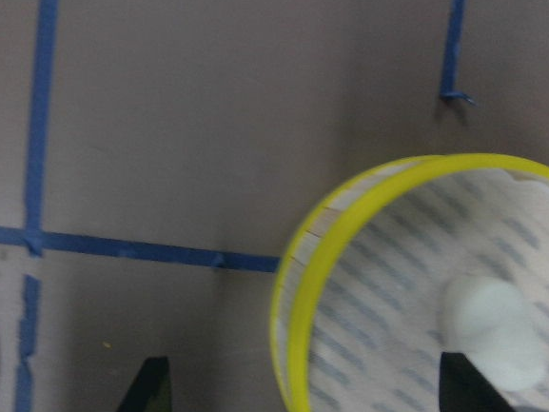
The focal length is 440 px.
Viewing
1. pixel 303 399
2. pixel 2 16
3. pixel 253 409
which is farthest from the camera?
pixel 253 409

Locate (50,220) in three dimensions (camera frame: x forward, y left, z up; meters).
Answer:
(0.251, 0.128, -0.008)

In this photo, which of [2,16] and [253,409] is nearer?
[2,16]

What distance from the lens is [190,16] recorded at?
26.0 cm

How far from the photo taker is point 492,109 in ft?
0.98

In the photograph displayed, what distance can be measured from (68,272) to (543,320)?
29.1 centimetres

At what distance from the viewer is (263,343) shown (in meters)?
0.28

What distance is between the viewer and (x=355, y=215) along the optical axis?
21.9 centimetres

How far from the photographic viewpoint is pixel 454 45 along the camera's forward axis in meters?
0.29

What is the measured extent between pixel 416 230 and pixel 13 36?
25.2 cm

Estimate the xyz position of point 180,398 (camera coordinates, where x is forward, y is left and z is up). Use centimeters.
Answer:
(26.9, 5.8, -11.8)

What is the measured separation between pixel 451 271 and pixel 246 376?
0.462 feet

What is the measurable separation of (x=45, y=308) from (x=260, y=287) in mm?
126

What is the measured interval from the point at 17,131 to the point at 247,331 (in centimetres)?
17.8

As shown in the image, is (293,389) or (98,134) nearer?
(293,389)

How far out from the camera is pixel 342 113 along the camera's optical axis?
11.03 inches

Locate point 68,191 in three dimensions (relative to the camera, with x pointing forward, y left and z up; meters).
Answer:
(0.252, 0.119, 0.008)

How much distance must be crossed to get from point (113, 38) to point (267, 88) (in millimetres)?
93

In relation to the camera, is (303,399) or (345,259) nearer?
(303,399)

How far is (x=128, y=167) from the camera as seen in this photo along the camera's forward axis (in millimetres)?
258

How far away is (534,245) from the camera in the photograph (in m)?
0.27

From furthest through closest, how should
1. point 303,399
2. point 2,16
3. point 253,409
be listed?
point 253,409
point 2,16
point 303,399

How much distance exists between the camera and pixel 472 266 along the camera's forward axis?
26.8 centimetres
